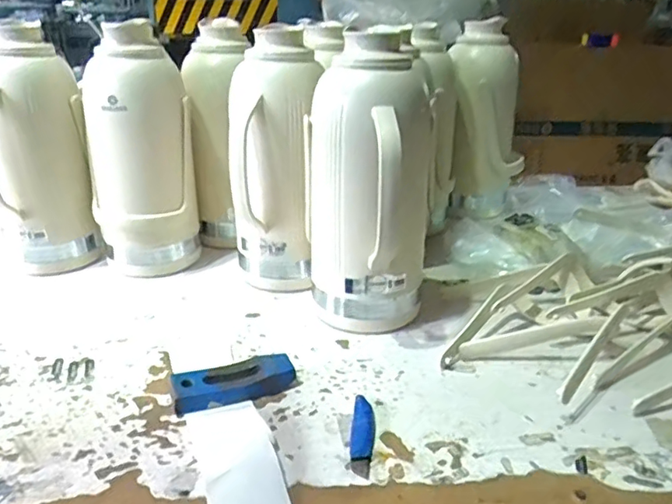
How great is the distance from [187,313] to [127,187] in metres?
0.23

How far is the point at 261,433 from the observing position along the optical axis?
55.5 centimetres

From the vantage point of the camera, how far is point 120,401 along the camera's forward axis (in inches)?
24.54

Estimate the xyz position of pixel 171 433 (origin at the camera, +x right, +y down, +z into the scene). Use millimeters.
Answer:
(-168, 186, 575)

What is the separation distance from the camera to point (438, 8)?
6.132 feet

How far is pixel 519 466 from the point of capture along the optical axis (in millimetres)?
541

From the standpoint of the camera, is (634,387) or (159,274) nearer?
(634,387)

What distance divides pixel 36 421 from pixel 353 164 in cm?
44.4

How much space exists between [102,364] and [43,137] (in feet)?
1.22

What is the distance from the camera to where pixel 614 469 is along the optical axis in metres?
0.54

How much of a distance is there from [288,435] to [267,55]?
514 millimetres

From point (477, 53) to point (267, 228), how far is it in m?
0.53

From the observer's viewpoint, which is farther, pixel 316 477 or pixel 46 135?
pixel 46 135

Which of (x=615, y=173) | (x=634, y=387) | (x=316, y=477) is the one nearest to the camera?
(x=316, y=477)

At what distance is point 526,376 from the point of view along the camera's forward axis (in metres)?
0.67

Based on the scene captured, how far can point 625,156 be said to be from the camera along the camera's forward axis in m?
2.49

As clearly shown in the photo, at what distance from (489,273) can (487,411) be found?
12.46 inches

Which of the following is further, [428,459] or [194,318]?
[194,318]

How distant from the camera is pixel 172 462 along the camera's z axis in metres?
0.54

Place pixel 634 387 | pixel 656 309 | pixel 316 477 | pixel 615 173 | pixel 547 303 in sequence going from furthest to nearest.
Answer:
pixel 615 173 → pixel 547 303 → pixel 656 309 → pixel 634 387 → pixel 316 477

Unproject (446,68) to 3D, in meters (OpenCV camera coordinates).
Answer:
(0.179, -0.300, 0.917)

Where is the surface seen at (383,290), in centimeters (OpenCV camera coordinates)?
(6.2, 5.0, 73.4)

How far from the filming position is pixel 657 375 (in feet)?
2.26
